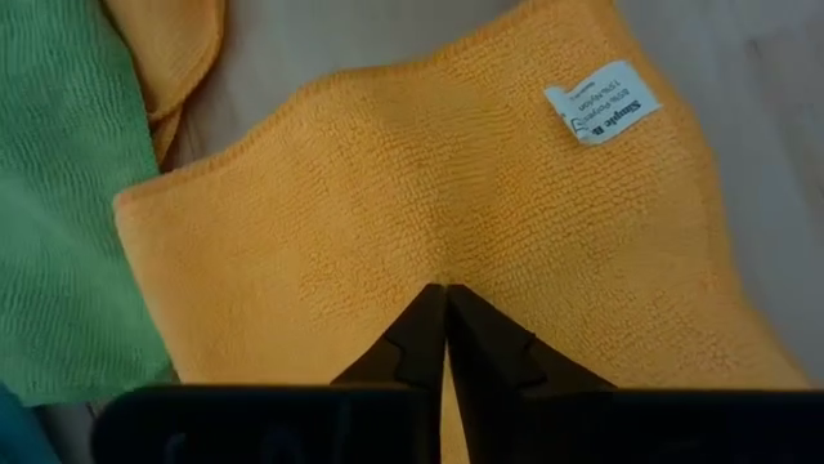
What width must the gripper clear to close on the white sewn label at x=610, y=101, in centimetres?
Roughly 2.2 centimetres.

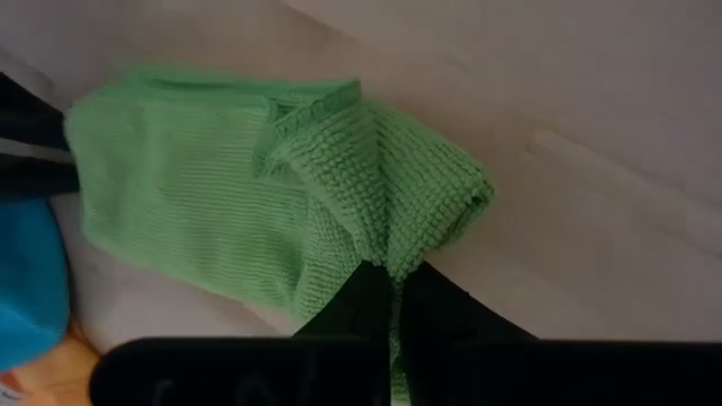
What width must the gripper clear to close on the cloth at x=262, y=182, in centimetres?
Roughly 9.7 centimetres.

